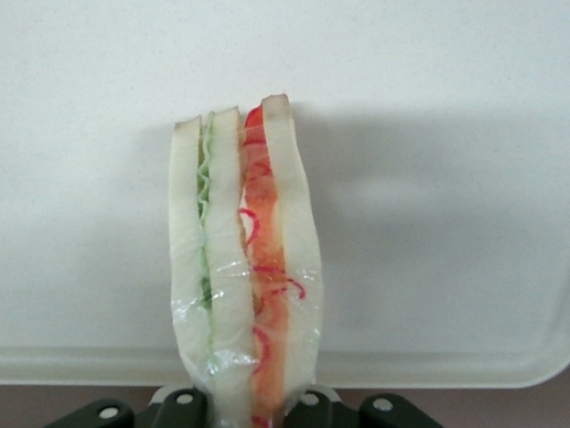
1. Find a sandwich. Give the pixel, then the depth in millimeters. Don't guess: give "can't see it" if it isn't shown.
x=245, y=289, 125 millimetres
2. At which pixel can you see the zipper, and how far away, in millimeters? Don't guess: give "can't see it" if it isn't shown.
can't see it
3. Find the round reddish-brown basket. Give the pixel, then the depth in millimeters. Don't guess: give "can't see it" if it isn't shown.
can't see it
